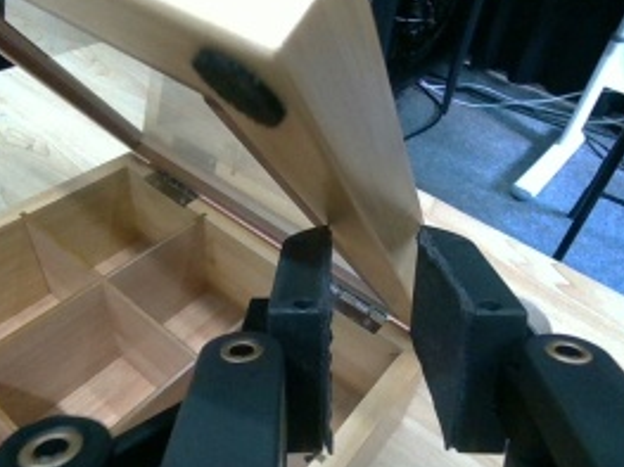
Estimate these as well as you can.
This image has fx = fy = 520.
**How far off is point (x=226, y=207) from point (x=454, y=183), in m? Reply in plain English.**
The distance from point (x=454, y=183) to point (x=226, y=207) is 1.31 meters.

**How far off is point (x=577, y=325) from point (x=523, y=169), in m? Reply in plain English.**
The distance from point (x=523, y=169) to point (x=577, y=325) is 1.36 meters.

**How far off is point (x=532, y=103) from point (x=591, y=27), in m? Reply in plain English.**
The distance from point (x=591, y=27) to point (x=532, y=103) is 0.30 meters.

**I want to know how far point (x=454, y=183) is from the camera. Give it in m. Reply in plain English.**
Measured from the camera, point (x=454, y=183) is 1.52 meters away.

**If I'm looking through this camera, how far away is point (x=591, y=27), in m? Reply in plain English.**
The distance between the lens and point (x=591, y=27) is 1.76 meters.

**If I'm looking through this camera, how far away is point (x=226, y=207), in m? Reply in plain English.**
Point (x=226, y=207) appears at a camera distance of 0.30 meters.

